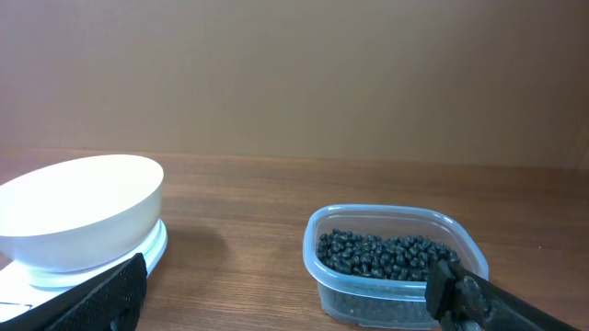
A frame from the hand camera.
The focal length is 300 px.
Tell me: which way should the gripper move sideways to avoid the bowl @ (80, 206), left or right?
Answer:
Right.
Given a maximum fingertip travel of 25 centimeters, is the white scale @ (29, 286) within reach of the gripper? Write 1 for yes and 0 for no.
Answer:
0
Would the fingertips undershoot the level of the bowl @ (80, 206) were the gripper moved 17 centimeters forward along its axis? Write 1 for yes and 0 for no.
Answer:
1
